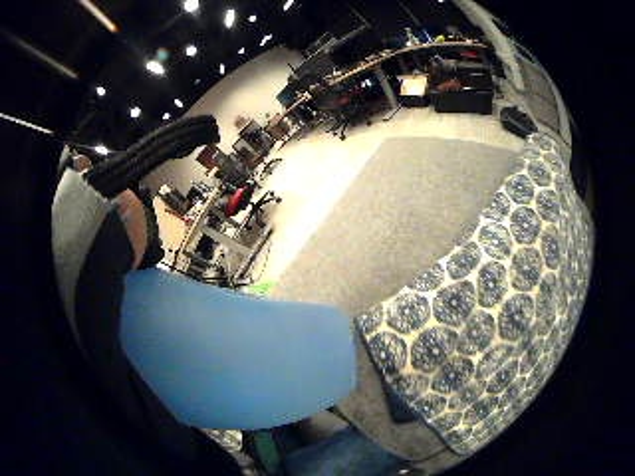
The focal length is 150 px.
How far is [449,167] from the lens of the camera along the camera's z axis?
184 millimetres
